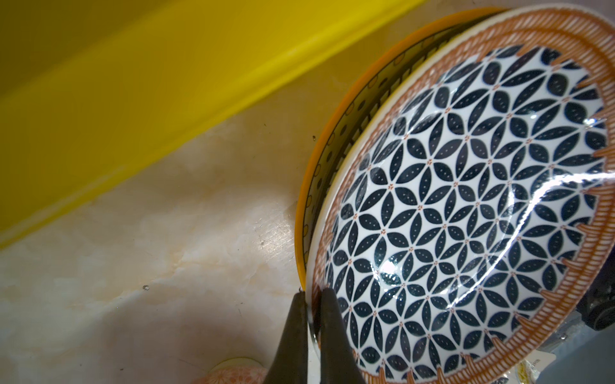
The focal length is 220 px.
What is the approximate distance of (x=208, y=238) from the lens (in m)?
0.137

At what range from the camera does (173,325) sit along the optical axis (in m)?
0.149

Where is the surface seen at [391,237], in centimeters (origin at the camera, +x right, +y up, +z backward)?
(5.0, -3.1, -13.5)

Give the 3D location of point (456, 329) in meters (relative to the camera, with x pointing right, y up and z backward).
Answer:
(0.106, -0.098, -0.156)

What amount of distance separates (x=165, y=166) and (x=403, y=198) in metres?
0.137

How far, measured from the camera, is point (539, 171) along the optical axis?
0.469 feet

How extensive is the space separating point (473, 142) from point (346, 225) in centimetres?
9.0

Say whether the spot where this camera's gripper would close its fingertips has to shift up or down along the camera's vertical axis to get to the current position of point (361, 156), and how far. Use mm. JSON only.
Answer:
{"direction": "up", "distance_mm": 60}

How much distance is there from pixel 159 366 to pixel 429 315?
0.652 feet

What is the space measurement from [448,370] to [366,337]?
6.4 centimetres

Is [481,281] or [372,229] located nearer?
[372,229]

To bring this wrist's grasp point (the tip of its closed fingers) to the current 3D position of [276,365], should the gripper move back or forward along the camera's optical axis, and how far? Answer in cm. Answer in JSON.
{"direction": "back", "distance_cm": 3.5}

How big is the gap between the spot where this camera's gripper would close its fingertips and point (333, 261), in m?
0.027

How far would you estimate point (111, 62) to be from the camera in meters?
0.097

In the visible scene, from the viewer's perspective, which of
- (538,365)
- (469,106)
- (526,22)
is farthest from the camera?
(538,365)

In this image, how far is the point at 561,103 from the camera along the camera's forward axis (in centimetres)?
12.3

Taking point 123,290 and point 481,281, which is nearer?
point 123,290

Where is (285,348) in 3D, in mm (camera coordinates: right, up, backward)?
(-7, -45, -64)

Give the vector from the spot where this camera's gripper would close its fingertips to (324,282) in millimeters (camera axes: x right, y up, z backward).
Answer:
(7, 8, -7)

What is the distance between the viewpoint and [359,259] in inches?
5.08

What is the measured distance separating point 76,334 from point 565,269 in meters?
0.326

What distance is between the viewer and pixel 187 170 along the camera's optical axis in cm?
12.2

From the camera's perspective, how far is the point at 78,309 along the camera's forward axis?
0.132m

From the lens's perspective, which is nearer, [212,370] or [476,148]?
[476,148]

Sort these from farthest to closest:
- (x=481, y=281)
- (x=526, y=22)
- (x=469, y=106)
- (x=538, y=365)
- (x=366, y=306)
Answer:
(x=538, y=365)
(x=481, y=281)
(x=366, y=306)
(x=469, y=106)
(x=526, y=22)

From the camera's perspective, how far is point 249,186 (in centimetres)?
13.3

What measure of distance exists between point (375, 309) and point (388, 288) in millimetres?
15
